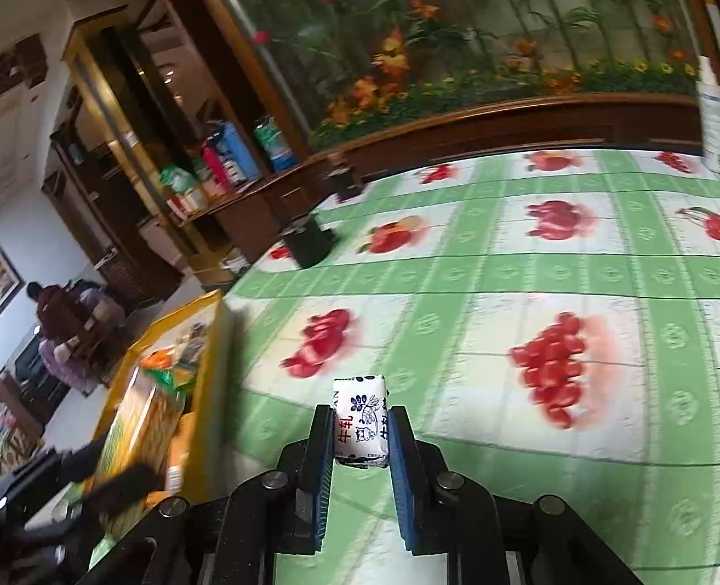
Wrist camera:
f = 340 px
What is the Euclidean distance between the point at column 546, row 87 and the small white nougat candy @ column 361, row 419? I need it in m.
about 1.239 m
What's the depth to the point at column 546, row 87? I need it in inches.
about 34.1 in
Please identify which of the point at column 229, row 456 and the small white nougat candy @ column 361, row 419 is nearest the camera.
the small white nougat candy @ column 361, row 419
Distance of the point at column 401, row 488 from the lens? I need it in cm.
about 8.0 cm
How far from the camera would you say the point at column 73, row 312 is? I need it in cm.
about 217.2 cm
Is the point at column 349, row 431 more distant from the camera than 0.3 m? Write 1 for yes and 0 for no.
0
